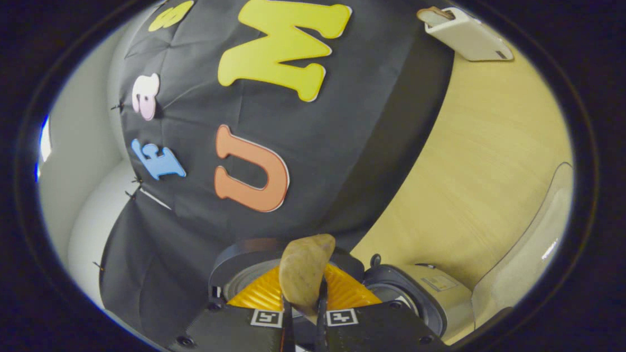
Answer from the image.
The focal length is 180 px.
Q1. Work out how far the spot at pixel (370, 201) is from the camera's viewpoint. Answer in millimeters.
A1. That's 624 mm.

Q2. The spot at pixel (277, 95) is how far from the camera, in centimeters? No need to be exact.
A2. Roughly 44 cm.

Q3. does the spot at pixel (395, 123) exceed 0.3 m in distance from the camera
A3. Yes.

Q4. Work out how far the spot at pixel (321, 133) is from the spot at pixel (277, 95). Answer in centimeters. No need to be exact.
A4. Close to 17 cm.

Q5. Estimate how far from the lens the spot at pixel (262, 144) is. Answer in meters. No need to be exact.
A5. I'd say 0.52 m.

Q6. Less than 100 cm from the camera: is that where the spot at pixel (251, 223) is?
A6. Yes.

